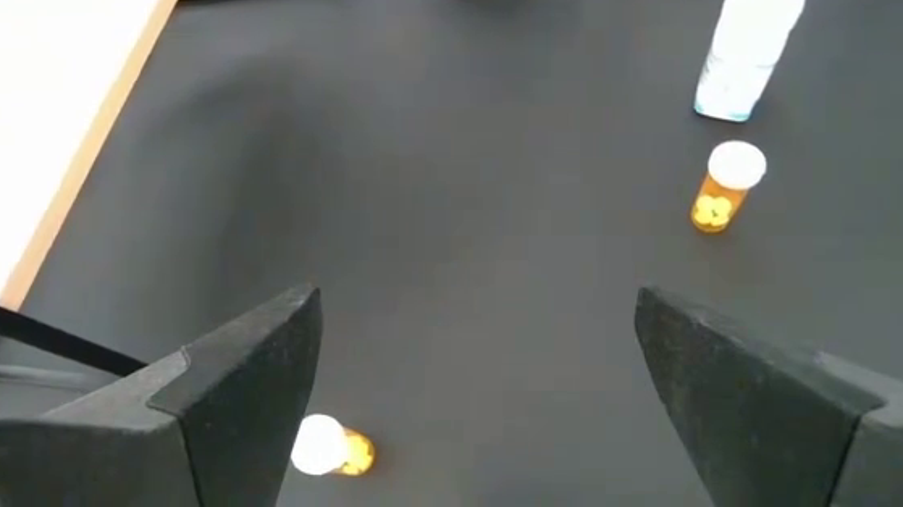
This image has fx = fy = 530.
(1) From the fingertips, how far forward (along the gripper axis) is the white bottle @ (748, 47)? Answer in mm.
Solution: 229
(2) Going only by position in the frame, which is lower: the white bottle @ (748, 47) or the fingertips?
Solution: the fingertips
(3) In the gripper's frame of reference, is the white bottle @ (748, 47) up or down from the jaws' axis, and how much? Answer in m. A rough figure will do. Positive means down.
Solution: -0.05
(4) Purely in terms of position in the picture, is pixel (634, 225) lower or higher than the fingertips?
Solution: higher
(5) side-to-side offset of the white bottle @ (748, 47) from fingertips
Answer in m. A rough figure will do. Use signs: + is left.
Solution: -0.18
